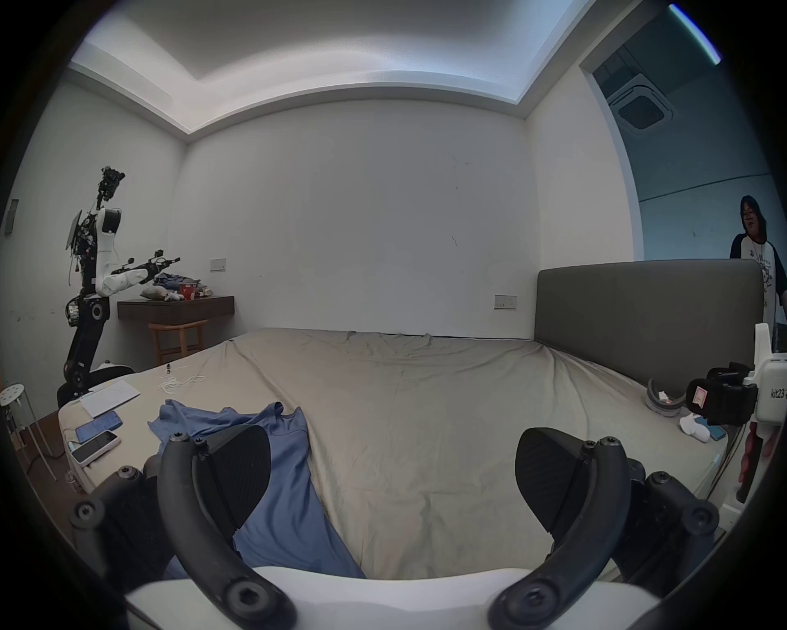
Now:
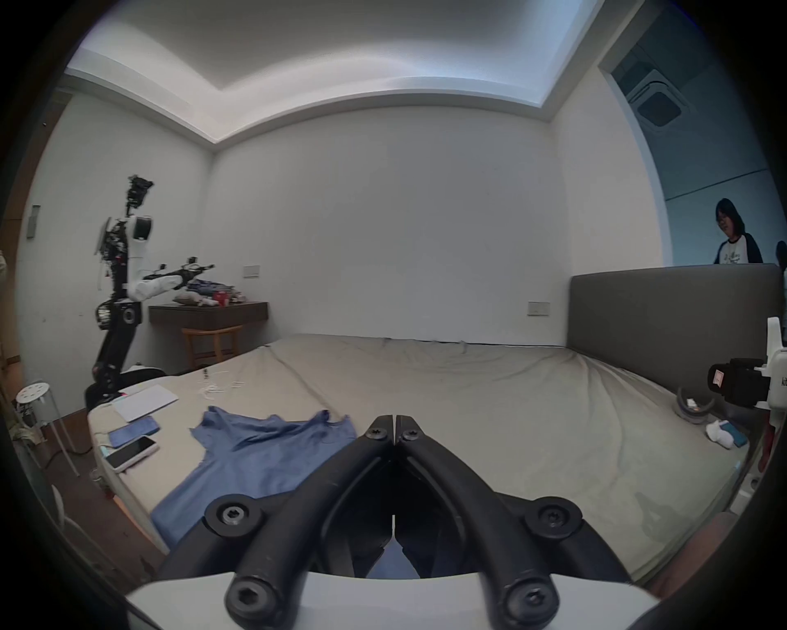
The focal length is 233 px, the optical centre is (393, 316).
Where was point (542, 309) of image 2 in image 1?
[509, 302]
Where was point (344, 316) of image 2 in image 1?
[309, 309]
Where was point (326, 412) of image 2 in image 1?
[279, 405]
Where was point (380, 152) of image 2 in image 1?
[349, 144]
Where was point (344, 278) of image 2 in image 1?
[309, 271]
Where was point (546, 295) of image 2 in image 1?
[514, 288]
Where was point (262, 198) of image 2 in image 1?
[230, 190]
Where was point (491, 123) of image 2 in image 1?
[464, 118]
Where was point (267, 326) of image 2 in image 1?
[234, 320]
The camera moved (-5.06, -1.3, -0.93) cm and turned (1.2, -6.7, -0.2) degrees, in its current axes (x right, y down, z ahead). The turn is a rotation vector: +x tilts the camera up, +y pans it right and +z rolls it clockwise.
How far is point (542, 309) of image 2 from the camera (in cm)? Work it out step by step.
In image 1: (509, 302)
Lens distortion: too large to triangulate
Depth by eye ≈ 140.3 cm
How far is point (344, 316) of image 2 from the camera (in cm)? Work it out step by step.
In image 1: (309, 309)
Lens distortion: small
Corrected for the turn = (309, 309) rotated by (-1.2, 6.7, 0.2) degrees = (339, 314)
Disparity in x = 339 − 344 = -5 px, too small to triangulate
Depth by eye ≈ 158.6 cm
